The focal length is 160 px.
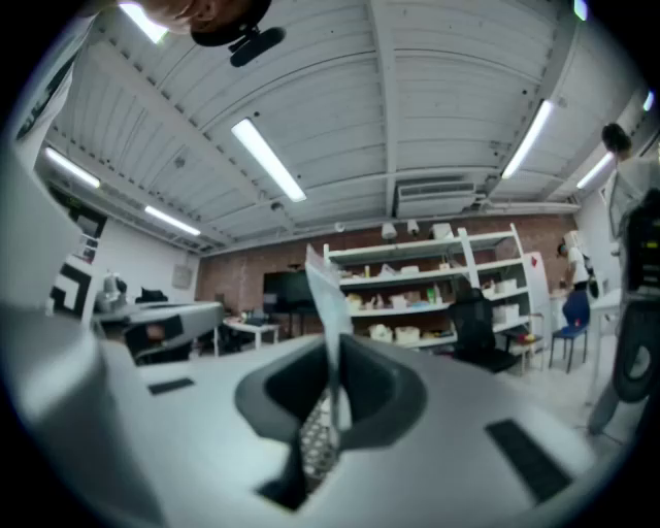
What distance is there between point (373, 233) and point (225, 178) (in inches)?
105.03

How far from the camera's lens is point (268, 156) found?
130.8cm

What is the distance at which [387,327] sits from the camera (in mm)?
2254

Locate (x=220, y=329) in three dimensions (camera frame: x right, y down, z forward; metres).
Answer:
(-2.069, 1.270, 2.287)

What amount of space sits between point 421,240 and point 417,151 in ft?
4.780

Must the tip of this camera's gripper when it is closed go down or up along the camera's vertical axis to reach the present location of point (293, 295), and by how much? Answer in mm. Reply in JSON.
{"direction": "down", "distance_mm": 527}

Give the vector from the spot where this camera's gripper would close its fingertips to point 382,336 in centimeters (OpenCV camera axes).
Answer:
(57.2, 86.7, 157.9)

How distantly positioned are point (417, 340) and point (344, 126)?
2567 millimetres

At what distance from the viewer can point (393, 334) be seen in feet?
6.904

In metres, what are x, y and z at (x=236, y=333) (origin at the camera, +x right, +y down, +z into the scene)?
(-1.920, 1.458, 2.571)

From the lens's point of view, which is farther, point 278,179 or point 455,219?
point 455,219

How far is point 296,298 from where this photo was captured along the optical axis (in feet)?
7.803

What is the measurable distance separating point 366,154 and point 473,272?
2.049 metres

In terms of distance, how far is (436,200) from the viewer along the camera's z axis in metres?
2.075

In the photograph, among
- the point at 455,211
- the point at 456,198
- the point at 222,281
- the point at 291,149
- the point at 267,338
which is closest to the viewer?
the point at 291,149

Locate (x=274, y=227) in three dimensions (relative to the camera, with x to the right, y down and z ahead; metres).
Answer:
(-1.380, -0.742, 3.403)

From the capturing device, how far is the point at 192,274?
3.869 metres

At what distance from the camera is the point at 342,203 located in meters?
2.732

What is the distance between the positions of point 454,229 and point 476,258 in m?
0.654

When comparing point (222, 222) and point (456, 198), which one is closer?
point (456, 198)

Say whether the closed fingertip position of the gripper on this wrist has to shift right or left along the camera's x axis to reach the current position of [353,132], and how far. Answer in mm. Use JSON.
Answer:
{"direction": "right", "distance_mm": 215}

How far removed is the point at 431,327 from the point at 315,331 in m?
1.952

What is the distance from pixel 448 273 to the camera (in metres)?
1.760

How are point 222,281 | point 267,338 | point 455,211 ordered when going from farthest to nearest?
point 222,281 → point 267,338 → point 455,211

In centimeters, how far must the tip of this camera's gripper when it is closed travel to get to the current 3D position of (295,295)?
242.9

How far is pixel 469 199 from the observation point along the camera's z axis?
6.421 ft

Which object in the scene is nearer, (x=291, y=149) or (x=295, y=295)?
(x=291, y=149)
